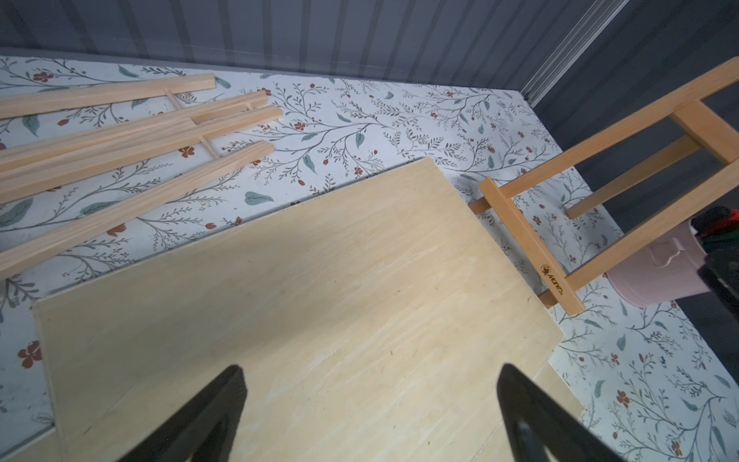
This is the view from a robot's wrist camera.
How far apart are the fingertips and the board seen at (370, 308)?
around 19.1 centimetres

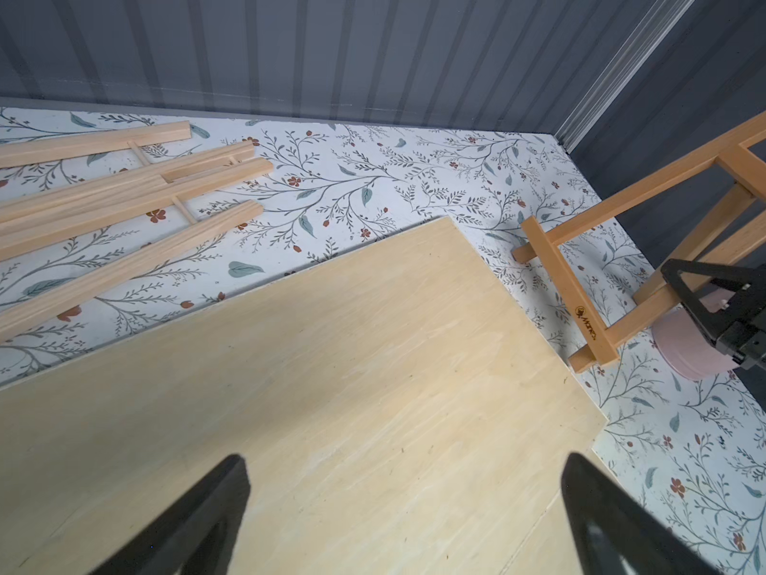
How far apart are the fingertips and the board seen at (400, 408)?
around 21.0 centimetres

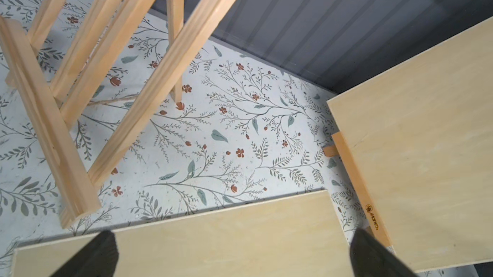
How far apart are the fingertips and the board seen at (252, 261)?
around 27.3 centimetres

